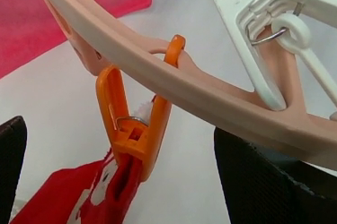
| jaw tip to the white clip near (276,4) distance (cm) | 8 |
